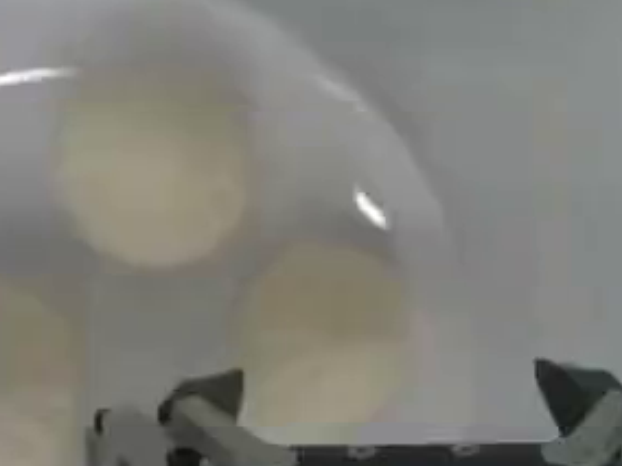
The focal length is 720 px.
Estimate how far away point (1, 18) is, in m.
0.266
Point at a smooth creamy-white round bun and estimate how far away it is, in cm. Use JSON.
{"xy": [154, 130], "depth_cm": 29.8}
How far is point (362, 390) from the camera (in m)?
0.329
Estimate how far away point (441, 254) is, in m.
0.349
